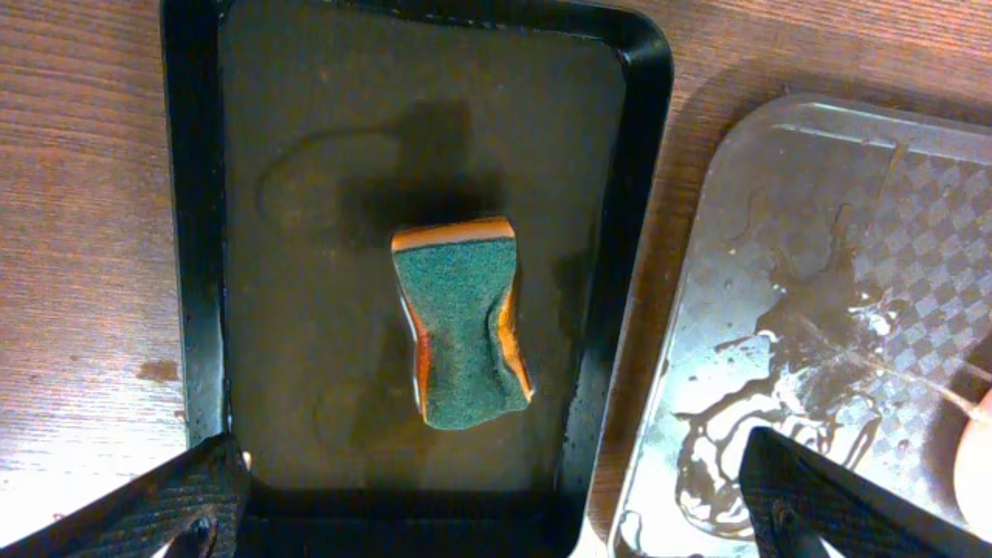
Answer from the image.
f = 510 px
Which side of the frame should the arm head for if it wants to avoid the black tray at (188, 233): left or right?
right
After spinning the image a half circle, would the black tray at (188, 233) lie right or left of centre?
right
